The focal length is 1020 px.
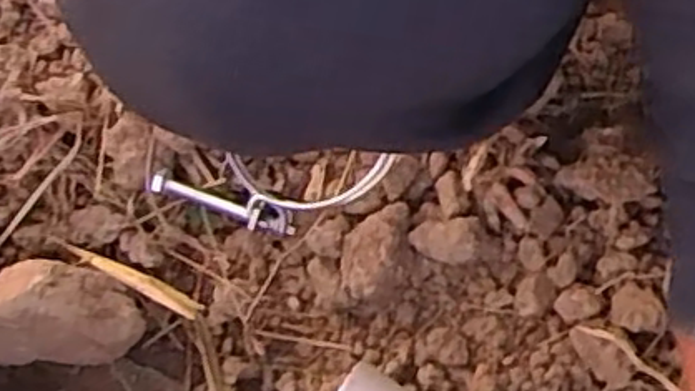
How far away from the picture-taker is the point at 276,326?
50.6cm

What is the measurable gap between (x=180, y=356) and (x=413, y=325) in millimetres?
123

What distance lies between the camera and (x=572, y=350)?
1.541 ft

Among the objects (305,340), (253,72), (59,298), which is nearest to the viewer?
(253,72)

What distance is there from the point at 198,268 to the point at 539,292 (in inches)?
6.74

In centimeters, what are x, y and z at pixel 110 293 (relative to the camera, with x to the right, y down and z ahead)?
(-11.1, 4.6, 48.0)

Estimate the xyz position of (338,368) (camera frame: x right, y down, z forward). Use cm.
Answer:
(-0.4, 8.6, 50.3)

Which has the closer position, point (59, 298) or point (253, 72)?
point (253, 72)

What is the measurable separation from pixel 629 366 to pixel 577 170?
0.09 meters

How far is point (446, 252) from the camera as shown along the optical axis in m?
0.47

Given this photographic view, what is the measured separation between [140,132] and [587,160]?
0.704 ft

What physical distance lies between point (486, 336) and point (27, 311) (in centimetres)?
20.9

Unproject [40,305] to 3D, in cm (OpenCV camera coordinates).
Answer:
(-13.6, 4.9, 45.3)

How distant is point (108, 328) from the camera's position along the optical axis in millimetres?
477

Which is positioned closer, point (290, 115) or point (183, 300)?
point (290, 115)

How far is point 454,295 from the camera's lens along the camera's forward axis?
0.49 m

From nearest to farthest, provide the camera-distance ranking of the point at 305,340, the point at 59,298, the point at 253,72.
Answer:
1. the point at 253,72
2. the point at 59,298
3. the point at 305,340

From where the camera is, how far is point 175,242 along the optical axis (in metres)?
0.52

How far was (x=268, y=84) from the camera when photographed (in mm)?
265

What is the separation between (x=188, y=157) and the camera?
50.3cm

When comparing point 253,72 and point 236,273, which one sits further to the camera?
point 236,273

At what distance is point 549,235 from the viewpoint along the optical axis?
479mm

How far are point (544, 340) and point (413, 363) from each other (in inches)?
2.49
